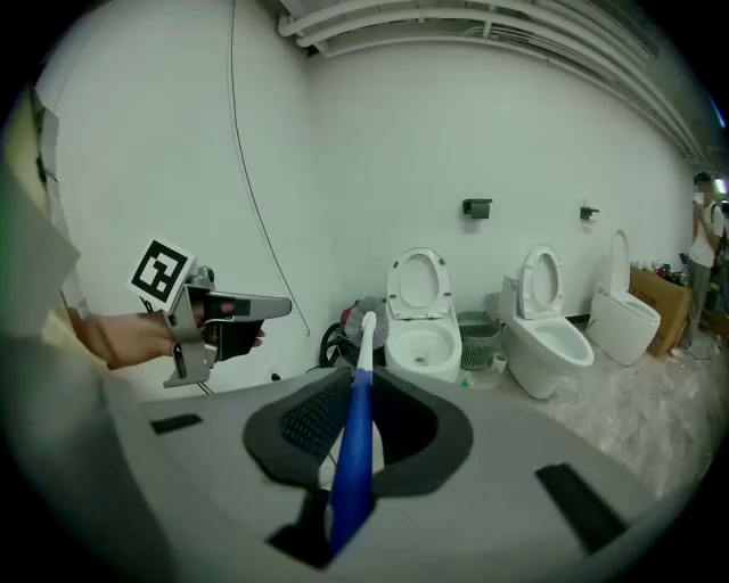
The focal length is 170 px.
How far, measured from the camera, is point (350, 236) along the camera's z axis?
1328mm

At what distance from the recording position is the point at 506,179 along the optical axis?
2.962 feet

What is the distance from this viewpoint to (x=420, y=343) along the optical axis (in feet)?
3.26

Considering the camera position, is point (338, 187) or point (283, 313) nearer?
point (283, 313)

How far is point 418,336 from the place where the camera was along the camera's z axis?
995mm

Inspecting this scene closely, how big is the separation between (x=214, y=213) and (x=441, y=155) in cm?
134.9

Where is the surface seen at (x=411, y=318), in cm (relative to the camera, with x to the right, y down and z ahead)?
(29.2, 19.3, 100.9)

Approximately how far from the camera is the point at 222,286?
529 millimetres

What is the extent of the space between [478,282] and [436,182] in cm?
82.5

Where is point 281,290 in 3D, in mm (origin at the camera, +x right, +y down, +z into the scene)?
(-427, 24, 852)

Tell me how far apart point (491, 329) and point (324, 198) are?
1.67 metres

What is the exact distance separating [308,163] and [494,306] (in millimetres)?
1886

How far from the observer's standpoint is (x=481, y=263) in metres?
1.16

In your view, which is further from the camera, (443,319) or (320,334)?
(320,334)

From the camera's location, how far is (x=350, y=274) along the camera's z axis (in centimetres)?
145.0

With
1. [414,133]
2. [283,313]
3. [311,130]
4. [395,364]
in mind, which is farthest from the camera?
[311,130]

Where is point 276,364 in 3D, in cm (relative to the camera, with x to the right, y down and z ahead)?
(-42.0, 37.9, 73.6)

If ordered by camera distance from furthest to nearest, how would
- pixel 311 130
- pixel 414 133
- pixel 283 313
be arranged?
pixel 311 130, pixel 414 133, pixel 283 313

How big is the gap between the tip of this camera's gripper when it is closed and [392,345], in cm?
81.5

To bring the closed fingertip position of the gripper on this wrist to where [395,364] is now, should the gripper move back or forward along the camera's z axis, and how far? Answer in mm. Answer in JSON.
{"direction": "forward", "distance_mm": 671}

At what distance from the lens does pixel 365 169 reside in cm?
111.4

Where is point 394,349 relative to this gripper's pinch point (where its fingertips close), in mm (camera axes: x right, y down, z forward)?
(173, 281, 772)

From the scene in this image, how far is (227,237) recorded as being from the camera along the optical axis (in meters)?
0.55

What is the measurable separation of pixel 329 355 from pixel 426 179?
1.46 metres

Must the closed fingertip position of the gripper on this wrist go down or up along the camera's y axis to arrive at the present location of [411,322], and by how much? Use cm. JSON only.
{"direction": "down", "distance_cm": 16.6}

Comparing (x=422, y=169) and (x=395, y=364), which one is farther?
(x=422, y=169)

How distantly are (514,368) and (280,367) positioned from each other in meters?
1.45
